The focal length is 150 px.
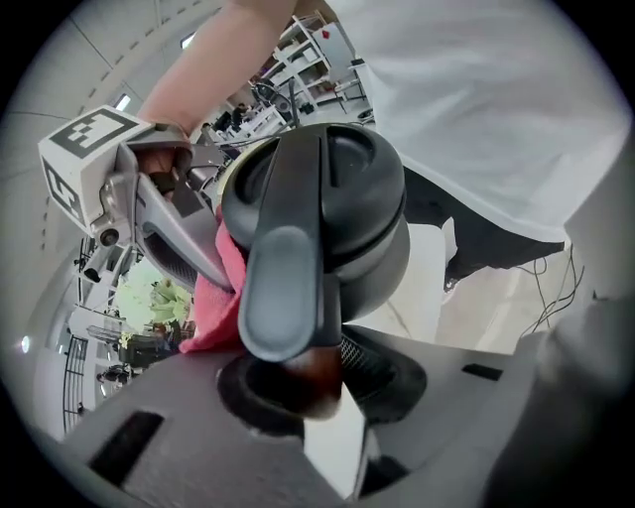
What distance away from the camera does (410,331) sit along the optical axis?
0.182 metres

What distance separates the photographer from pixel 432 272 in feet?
0.640

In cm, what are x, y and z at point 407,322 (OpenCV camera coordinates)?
(13.2, 10.5, 18.9)

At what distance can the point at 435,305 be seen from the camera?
178mm

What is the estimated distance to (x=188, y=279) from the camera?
0.107 metres

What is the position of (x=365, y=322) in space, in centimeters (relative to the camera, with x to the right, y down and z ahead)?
(7.7, 11.4, 21.9)

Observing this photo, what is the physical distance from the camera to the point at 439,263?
19.3 centimetres

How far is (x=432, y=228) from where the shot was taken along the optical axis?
0.214 m

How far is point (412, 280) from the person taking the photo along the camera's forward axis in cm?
20.7

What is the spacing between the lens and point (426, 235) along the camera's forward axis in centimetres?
21.6

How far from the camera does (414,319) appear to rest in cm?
18.6
